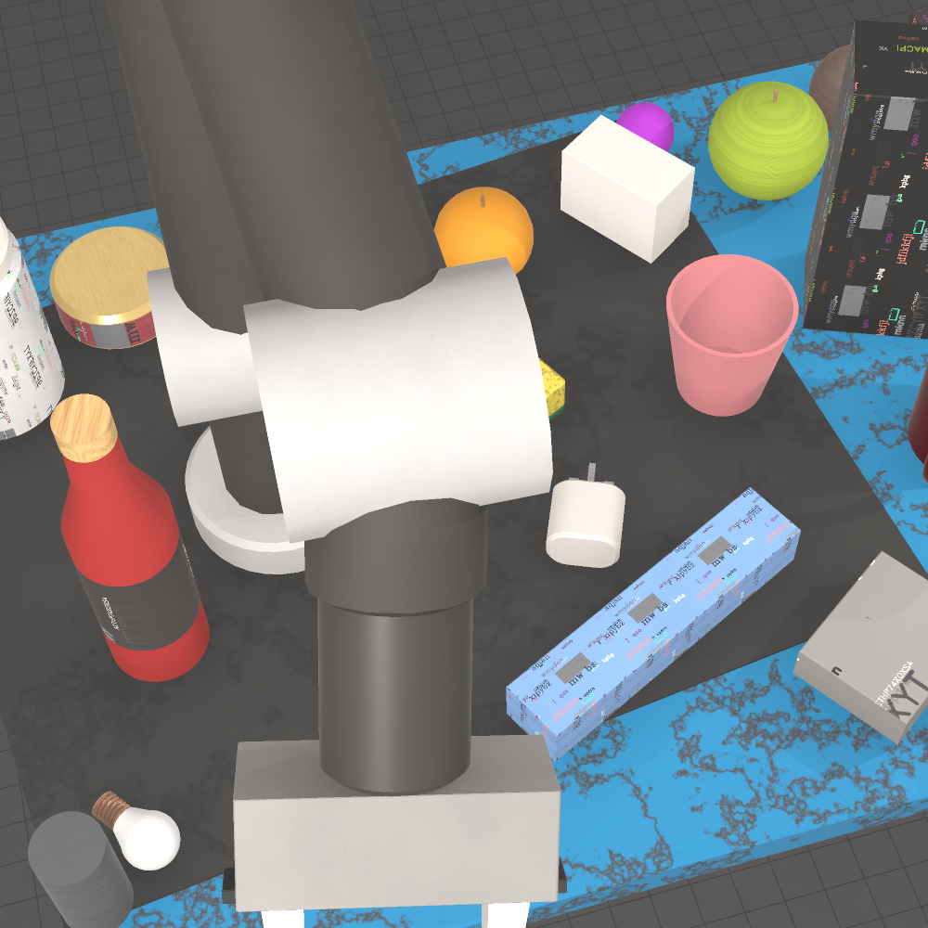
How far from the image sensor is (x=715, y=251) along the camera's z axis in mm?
1215

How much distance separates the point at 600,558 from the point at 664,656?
78 millimetres

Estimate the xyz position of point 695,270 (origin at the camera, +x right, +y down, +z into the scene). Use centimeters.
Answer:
(14.6, -12.2, 110.9)

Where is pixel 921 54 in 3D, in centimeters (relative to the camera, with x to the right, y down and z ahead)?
(26.5, -23.7, 101.5)

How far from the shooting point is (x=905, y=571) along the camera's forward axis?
103.9 cm

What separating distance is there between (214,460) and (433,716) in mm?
479

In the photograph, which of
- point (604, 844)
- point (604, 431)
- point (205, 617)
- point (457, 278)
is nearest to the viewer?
point (457, 278)

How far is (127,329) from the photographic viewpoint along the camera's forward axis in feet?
3.81

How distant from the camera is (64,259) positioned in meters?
1.18

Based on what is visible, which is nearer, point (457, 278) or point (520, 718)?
point (457, 278)

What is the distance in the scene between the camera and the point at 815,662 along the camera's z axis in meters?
1.01

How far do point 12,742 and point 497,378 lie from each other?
545 millimetres

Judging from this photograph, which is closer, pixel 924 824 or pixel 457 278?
pixel 457 278

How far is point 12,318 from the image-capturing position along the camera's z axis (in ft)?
3.48

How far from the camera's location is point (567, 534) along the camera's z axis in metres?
1.05

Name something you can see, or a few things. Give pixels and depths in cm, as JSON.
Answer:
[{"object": "box", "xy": [626, 188], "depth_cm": 117.0}]

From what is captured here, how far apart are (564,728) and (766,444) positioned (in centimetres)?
25.6

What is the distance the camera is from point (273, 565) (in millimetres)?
1069
